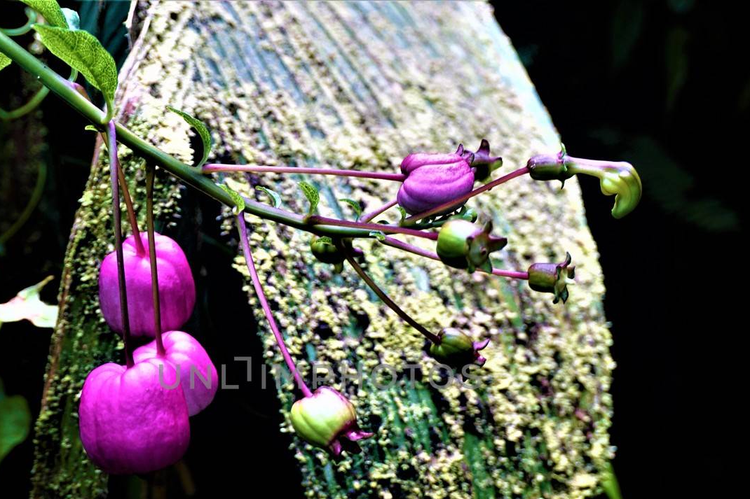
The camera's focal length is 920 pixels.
Operator: Find the real distance, not the image one, between the green seed pod at (326, 420) and the vine stem at (119, 240). A rough figure will do.
Robot: Around 2 inches
